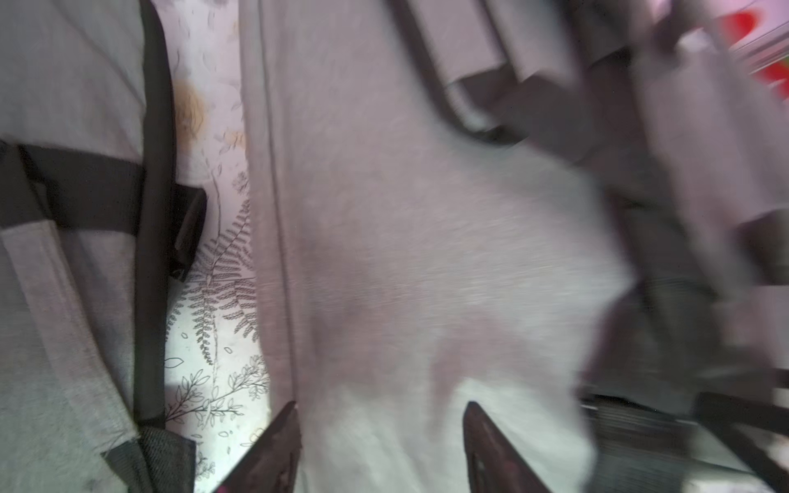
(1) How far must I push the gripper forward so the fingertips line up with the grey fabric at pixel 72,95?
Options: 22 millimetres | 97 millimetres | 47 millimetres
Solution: 97 millimetres
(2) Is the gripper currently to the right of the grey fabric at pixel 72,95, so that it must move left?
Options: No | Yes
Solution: Yes
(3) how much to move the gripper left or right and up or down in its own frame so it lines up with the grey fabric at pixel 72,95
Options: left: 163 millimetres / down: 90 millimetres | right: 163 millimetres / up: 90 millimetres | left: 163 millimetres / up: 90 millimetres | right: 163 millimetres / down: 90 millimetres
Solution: left: 163 millimetres / up: 90 millimetres
